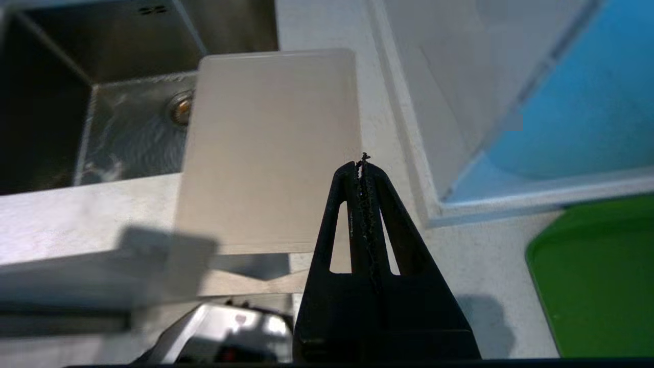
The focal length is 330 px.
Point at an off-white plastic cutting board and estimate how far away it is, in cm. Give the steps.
Position in the image: (276, 132)
Edges: (185, 154), (361, 149)
Size in pixels = √((361 - 185)² + (154 - 149)²) = 176 px
Real size ≈ 26.7 cm
Depth = focal length × real size / size in pixels = 330 × 26.7 / 176 = 50.1 cm
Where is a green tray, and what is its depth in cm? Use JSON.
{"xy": [591, 252], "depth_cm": 39.8}
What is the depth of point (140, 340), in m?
1.098
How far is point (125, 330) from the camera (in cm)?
112.1
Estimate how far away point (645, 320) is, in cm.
36.5
